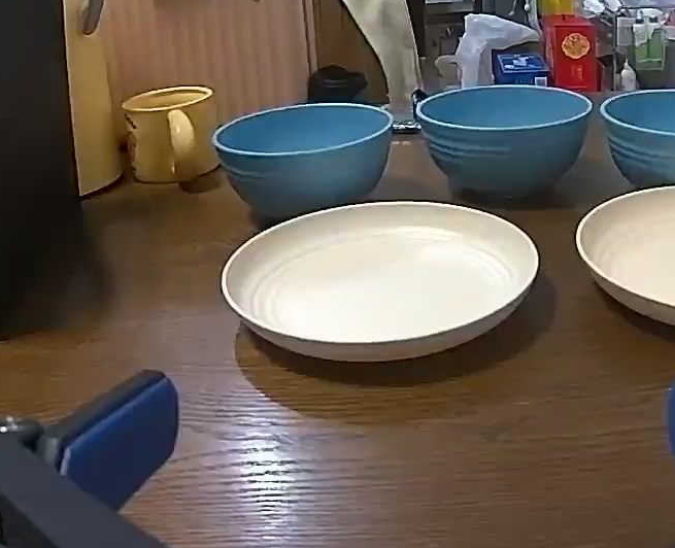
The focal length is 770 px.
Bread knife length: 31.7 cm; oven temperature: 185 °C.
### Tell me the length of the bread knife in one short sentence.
The bread knife is 31.7 cm long.

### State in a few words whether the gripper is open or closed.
It's open.

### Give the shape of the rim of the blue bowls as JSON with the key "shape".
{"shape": "round"}

### Estimate, in the real 3D scene, the distance from the surface at (x=597, y=483) to the dark wooden table at (x=534, y=482). Report lengths in inches. Format: JSON
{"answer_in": 1}

### How far into the scene is the dark wooden table at (x=534, y=482), counting from the camera? Report lengths in inches. Format: JSON
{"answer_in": 13}

### Distance of the surface at (x=625, y=486) from the lens? Report lengths in inches. Format: JSON
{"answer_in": 12}

### What's the range from the camera to the surface at (x=597, y=483)? Report lengths in inches. Format: JSON
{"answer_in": 13}

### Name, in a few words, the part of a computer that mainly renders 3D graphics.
The graphics processor (GPU).

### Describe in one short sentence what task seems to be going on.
The gripper seems to be handling or arranging dishes on a table.

